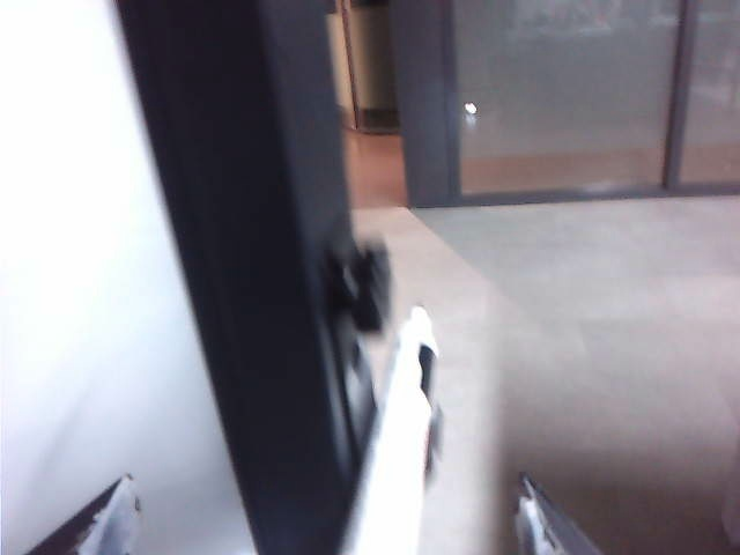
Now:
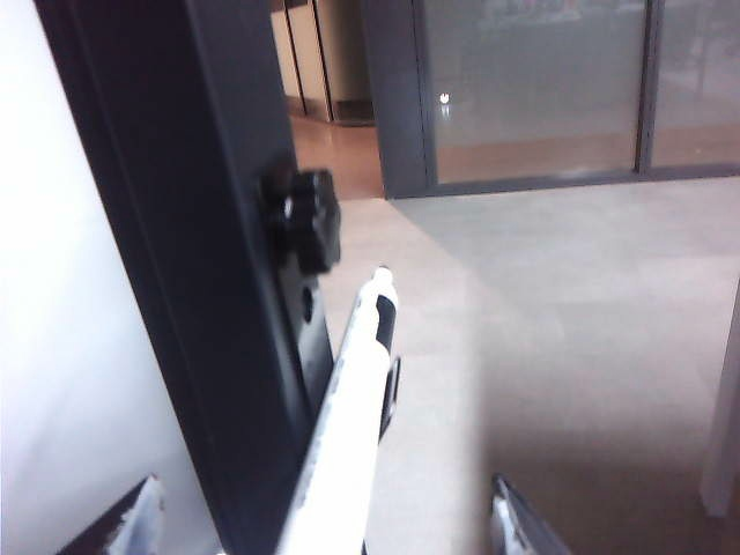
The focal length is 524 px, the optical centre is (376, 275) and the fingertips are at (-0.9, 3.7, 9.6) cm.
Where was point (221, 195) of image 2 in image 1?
[289, 264]
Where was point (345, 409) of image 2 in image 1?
[389, 464]
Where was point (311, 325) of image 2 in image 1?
[358, 374]
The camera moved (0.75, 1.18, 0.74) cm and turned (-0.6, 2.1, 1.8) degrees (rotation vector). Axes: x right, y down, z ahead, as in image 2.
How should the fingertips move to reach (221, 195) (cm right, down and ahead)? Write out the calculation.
Same point in image 1: (289, 264)
Lens distortion: small
Corrected for the turn = (289, 264) rotated by (0.6, -2.1, -1.8) degrees = (269, 261)
Parallax in y = 261 - 195 = 66 px
Pixels from centre = 261 - 275 = -14 px
Depth = (focal length * move down - pixels from centre * move ahead) / parallax = (524 * 1.18 - (-14) * 0.74) / 66 = (618.32 - (-10.36)) / 66 = 628.68 / 66 = 9.5 cm
Right of the camera = (x - centre x) * depth / focal length = (221 - 376) * 9.5 / 524 = -2.8 cm
Down from the camera = (y - centre y) * depth / focal length = (195 - 275) * 9.5 / 524 = -1.5 cm
Offset = (right, down, depth) - fingertips = (-2.8, -1.5, 9.5) - (-0.9, 3.7, 9.6) = (-1.9, -5.2, -0.1) cm
If I closed now, would that point be between the fingertips? no
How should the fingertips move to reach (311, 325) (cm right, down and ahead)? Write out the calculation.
Same point in image 1: (358, 374)
Lens distortion: small
Corrected for the turn = (358, 374) rotated by (0.6, -2.1, -1.8) degrees = (342, 369)
Parallax in y = 369 - 325 = 44 px
Pixels from centre = 369 - 275 = 94 px
Depth = (focal length * move down - pixels from centre * move ahead) / parallax = (524 * 1.18 - 94 * 0.74) / 44 = (618.32 - 69.56) / 44 = 548.76 / 44 = 12.5 cm
Right of the camera = (x - centre x) * depth / focal length = (311 - 376) * 12.5 / 524 = -1.6 cm
Down from the camera = (y - centre y) * depth / focal length = (325 - 275) * 12.5 / 524 = 1.2 cm
Offset = (right, down, depth) - fingertips = (-1.6, 1.2, 12.5) - (-0.9, 3.7, 9.6) = (-0.7, -2.5, 2.9) cm
If I closed now, would that point be between the fingertips? no
